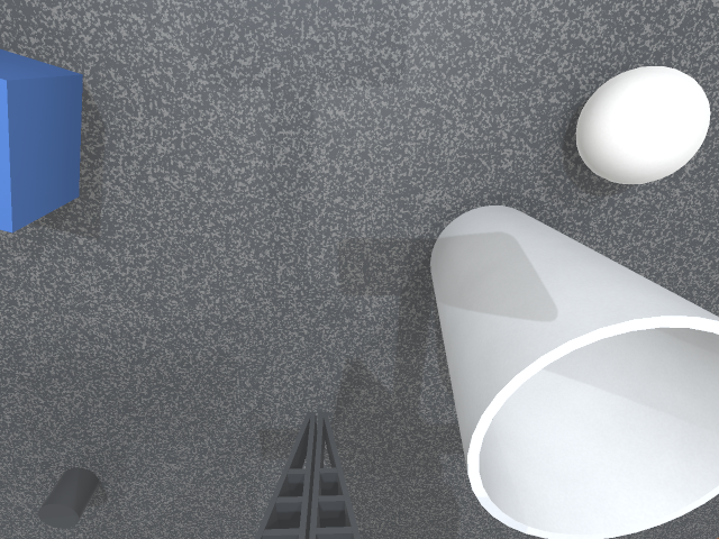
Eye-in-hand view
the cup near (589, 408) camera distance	16 cm.
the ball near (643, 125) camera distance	15 cm.
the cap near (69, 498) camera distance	25 cm.
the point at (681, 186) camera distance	20 cm.
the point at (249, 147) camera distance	18 cm.
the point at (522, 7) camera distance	16 cm.
